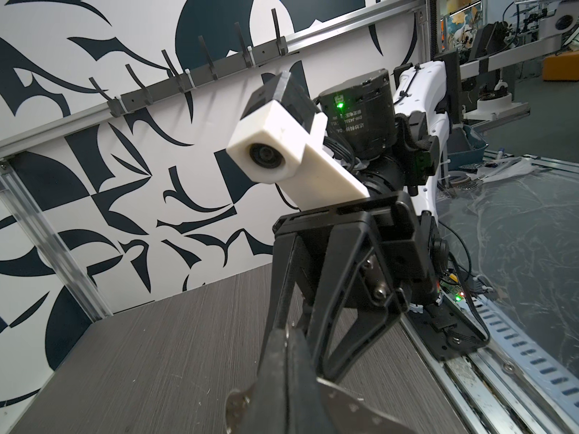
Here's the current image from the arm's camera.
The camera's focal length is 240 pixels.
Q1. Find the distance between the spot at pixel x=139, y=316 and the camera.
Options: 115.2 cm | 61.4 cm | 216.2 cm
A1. 61.4 cm

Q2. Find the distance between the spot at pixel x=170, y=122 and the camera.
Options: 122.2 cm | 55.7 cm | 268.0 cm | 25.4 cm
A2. 55.7 cm

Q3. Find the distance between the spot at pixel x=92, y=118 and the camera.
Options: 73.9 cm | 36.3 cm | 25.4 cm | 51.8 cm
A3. 51.8 cm

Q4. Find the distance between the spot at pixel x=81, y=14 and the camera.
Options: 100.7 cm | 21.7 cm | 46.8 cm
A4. 46.8 cm

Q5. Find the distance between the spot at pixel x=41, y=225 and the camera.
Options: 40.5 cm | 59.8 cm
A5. 59.8 cm

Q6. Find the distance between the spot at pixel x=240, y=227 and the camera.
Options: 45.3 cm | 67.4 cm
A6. 67.4 cm

